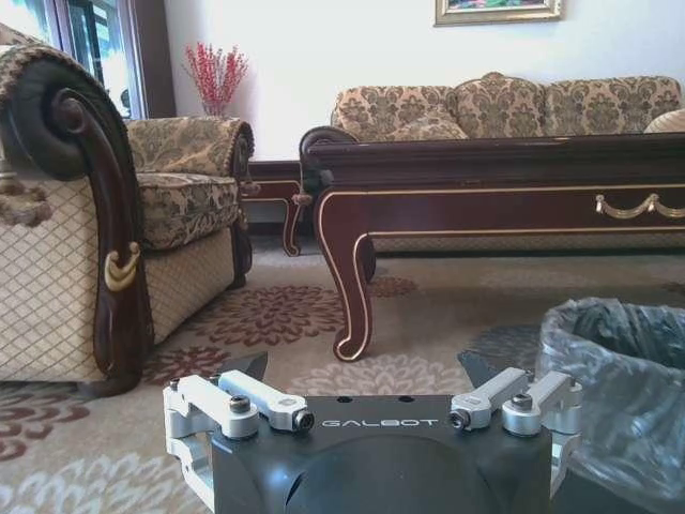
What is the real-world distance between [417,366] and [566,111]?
7.236 feet

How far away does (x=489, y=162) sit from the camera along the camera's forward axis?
895mm

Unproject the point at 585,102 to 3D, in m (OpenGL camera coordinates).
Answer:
(1.422, 0.948, -2.466)

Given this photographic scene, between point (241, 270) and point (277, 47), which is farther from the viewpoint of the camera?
point (277, 47)

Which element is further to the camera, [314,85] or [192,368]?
[314,85]

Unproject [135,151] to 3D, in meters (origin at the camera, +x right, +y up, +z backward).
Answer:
(-0.771, 0.412, -1.547)

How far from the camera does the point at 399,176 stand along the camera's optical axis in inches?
36.30

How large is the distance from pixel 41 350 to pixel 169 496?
43.0cm

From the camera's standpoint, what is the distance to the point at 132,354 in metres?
0.901

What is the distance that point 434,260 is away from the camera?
6.856 feet

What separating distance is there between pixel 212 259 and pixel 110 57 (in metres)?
2.061

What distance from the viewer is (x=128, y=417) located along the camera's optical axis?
816 millimetres

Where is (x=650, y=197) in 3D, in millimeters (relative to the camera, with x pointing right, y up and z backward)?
(657, 141, -899)

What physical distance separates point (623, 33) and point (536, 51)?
532mm

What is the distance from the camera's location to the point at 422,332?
3.933 feet

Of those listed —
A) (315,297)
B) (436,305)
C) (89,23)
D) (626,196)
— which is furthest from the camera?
(89,23)

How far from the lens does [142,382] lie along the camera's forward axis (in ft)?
3.120

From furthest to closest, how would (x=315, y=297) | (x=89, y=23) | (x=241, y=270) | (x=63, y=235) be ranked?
(x=89, y=23), (x=241, y=270), (x=315, y=297), (x=63, y=235)

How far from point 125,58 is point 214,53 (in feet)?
1.924

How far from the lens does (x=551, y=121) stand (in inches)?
99.06

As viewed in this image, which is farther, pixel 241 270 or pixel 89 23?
pixel 89 23

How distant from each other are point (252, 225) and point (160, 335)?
2.012 m

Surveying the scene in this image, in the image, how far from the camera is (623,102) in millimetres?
2446
